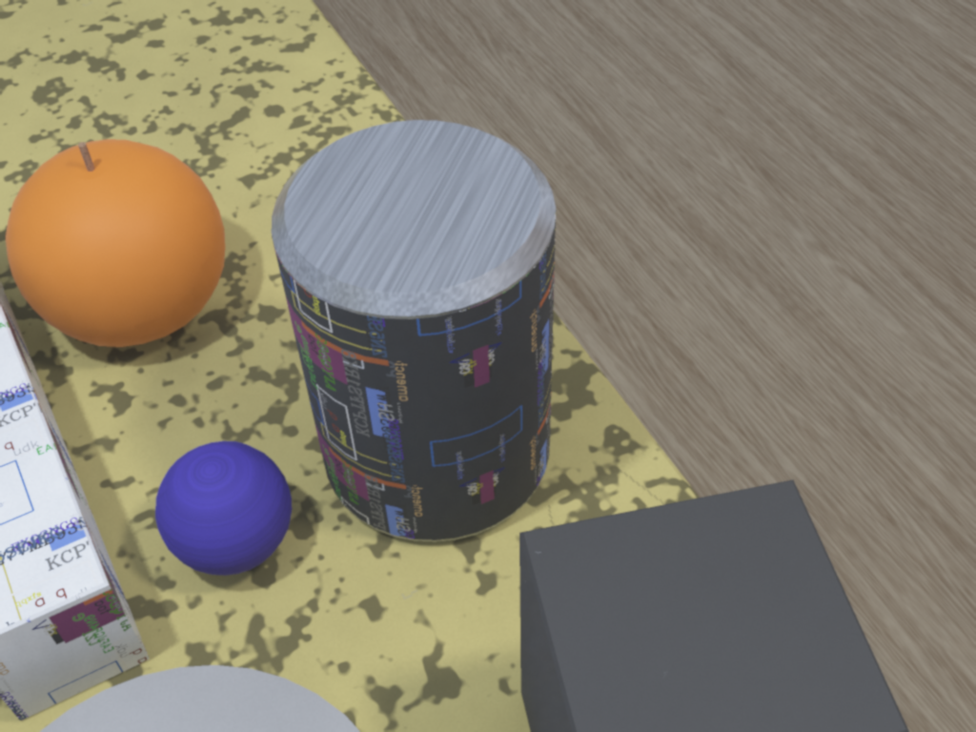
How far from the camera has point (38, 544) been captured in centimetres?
31.1

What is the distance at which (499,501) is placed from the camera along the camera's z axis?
1.148 ft

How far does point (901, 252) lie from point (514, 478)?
1.13 m

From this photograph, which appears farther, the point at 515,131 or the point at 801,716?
the point at 515,131

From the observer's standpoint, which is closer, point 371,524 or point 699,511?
point 699,511

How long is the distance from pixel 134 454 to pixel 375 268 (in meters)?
0.15

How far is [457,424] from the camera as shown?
0.31 metres

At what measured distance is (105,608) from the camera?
12.18 inches

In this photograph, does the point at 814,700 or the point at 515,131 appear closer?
the point at 814,700

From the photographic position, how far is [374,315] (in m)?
0.28

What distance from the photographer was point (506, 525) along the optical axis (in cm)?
36.3

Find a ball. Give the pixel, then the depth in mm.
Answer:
(223, 508), 327 mm

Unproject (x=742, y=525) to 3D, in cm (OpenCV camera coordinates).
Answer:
(5.7, 3.6, 26.1)

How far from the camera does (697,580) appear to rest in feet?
0.83

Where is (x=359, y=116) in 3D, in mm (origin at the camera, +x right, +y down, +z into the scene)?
(-55, -107, 498)

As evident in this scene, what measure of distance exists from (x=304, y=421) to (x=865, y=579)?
2.696ft

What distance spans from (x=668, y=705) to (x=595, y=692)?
15 millimetres

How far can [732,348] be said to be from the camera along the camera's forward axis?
4.152ft
